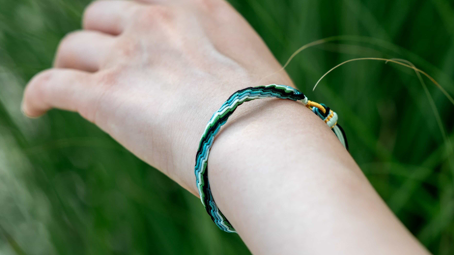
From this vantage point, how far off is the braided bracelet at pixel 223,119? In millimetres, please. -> 258 millimetres
